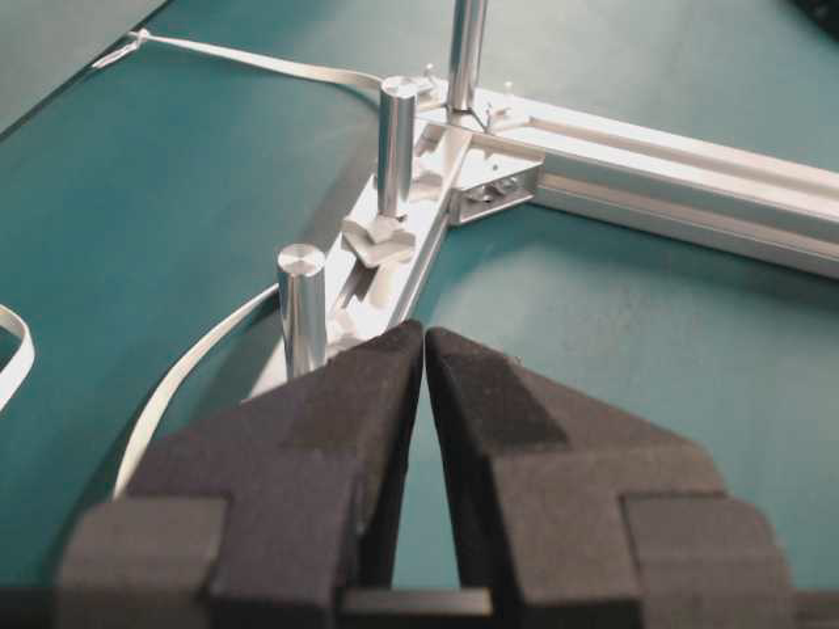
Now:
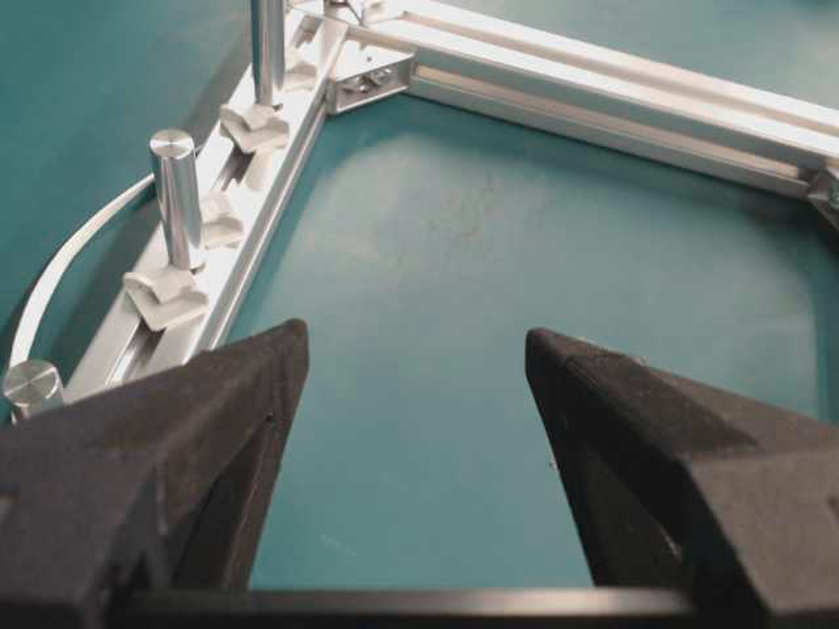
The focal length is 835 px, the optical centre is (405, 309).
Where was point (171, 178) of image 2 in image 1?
[298, 296]
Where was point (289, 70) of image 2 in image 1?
[414, 179]
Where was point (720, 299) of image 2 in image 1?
out of view
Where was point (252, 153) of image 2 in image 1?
[376, 268]
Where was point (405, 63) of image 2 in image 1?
[532, 171]
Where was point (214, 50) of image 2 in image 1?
[329, 161]
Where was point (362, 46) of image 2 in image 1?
[487, 154]
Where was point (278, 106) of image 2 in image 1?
[402, 218]
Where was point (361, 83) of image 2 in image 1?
[485, 192]
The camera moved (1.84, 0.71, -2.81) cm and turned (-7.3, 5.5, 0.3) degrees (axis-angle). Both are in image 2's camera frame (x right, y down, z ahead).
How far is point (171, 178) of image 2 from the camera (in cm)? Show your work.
Match in image 1: (298, 296)
Lens distortion: small
With the camera's turn undone = (298, 296) rotated by (7.3, -5.5, -0.3) degrees = (213, 188)
Shift in x = 213 - 171 = 42 px
Pixels from centre = 213 - 405 = -192 px
Depth = (focal length * move right - pixels from centre * move ahead) / shift = (835 * 1.84 - (-192) * (-2.81)) / 42 = (1536.4 - 539.52) / 42 = 996.88 / 42 = 23.7 cm
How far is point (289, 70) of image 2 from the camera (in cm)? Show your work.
Match in image 1: (414, 179)
Lens distortion: small
With the camera's turn undone = (414, 179) rotated by (7.3, -5.5, -0.3) degrees = (332, 67)
Shift in x = 332 - 289 = 43 px
Pixels from centre = 332 - 405 = -73 px
Depth = (focal length * move right - pixels from centre * move ahead) / shift = (835 * 1.84 - (-73) * (-2.81)) / 43 = (1536.4 - 205.13) / 43 = 1331.27 / 43 = 31.0 cm
